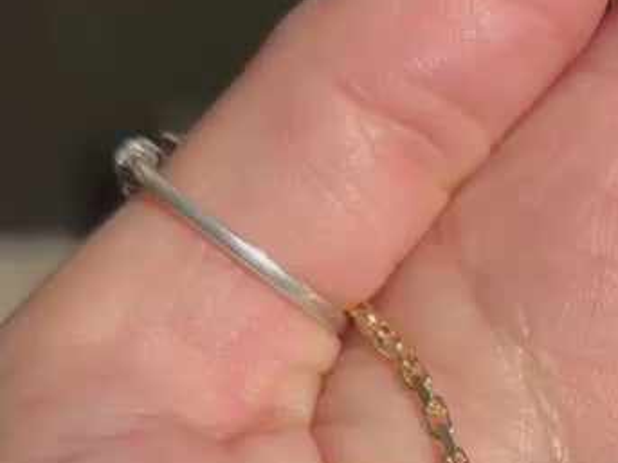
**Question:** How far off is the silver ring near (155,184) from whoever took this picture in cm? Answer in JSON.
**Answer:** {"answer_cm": 22.5}

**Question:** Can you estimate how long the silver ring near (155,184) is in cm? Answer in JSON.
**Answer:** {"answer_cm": 2.1}

